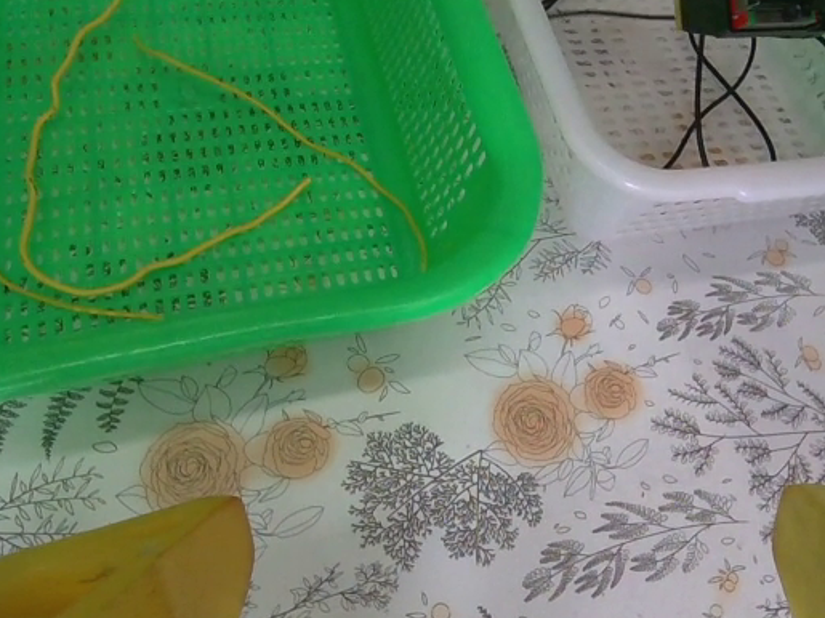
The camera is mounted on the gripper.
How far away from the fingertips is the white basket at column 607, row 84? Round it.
Looks like 35 cm.
